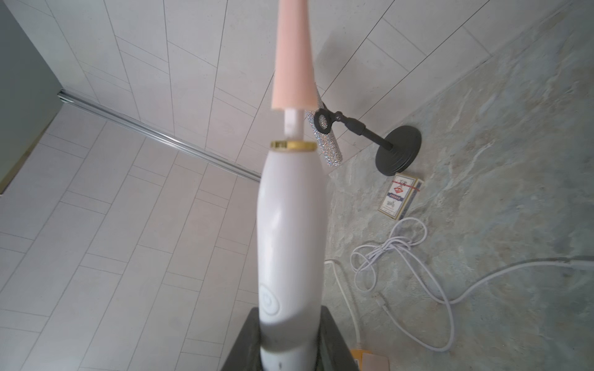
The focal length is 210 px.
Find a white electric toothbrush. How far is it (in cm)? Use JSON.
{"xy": [291, 195], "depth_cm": 6.3}
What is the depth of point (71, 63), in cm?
61.8
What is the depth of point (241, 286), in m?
0.81
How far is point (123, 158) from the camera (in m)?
0.77
